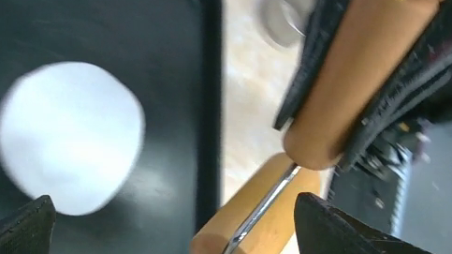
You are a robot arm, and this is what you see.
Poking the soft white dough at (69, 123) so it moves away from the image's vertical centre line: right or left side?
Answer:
right
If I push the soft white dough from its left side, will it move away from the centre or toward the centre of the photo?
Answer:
toward the centre
